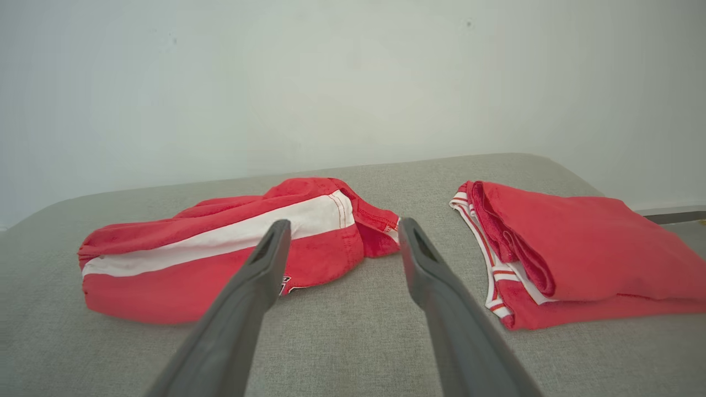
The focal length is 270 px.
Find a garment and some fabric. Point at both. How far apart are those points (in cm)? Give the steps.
Garment: pixel (160, 265), depth ≈ 27.1 cm
Fabric: pixel (344, 343), depth ≈ 22.4 cm
Difference in the image plane ≈ 19.7 cm
Depth difference = 27.1 − 22.4 = 4.7 cm
Straight-line distance = √(difference in the image plane² + depth difference²) = √(19.7² + 4.7²) = 20.3 cm
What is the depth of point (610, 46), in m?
0.498
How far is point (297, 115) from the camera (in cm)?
59.4
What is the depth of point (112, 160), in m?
0.664
